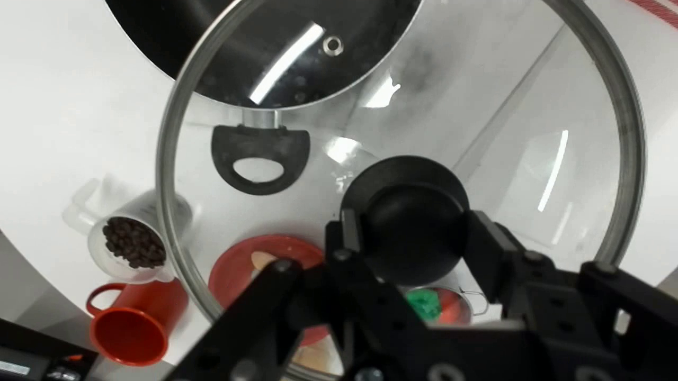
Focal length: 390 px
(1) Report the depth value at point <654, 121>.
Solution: 15.7 inches
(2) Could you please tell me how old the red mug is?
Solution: Sorry, I can't tell from the photo.
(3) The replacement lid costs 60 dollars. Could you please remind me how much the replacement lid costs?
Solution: The replacement lid costs 60 dollars.
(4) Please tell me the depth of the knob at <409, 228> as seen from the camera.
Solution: 6.0 inches
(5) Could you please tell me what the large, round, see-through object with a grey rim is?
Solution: It is a clear lid with a metal rim, like one for a pan.
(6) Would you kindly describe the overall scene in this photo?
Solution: A black gripper is at a large clear lid above a white surface. Around it are a dark pan, a red plate, a red mug and a clear cup holding small dark brown pieces, along with a few other items.
